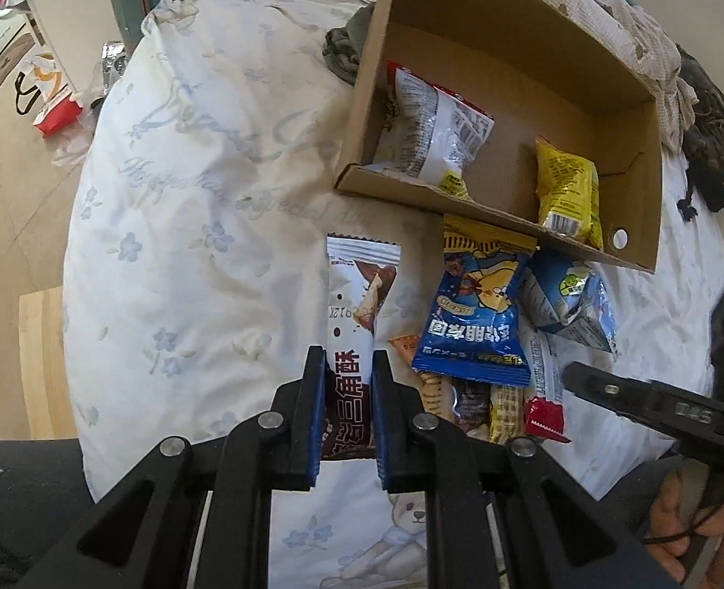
Is it the surface at column 393, row 36 or the surface at column 324, row 83 that's farther from the camera? Answer in a sentence.
Answer: Between the surface at column 393, row 36 and the surface at column 324, row 83, the more distant from the lens is the surface at column 324, row 83.
Given the surface at column 598, row 374 and the surface at column 530, row 96, return the one closer to the camera. Answer in a sentence.
Answer: Comparing the surface at column 598, row 374 with the surface at column 530, row 96, the nearer to the camera is the surface at column 598, row 374.
What's the depth of the surface at column 342, row 444 in this frame? Answer in a sentence.
Answer: The camera sees the surface at column 342, row 444 at a depth of 102 mm.
How far does the surface at column 241, row 21 lie from the point of view of this shot? Answer in a sentence.
Answer: The z-distance from the camera to the surface at column 241, row 21 is 257 mm.
I want to know how far the surface at column 333, row 137 is from the camera. Answer in a sentence.
Answer: As far as I can tell, the surface at column 333, row 137 is 239 mm from the camera.
How long would a straight line from the surface at column 530, row 96 to the surface at column 393, row 36 be? Answer in a sentence.
Answer: The vector from the surface at column 530, row 96 to the surface at column 393, row 36 has a length of 150 mm.
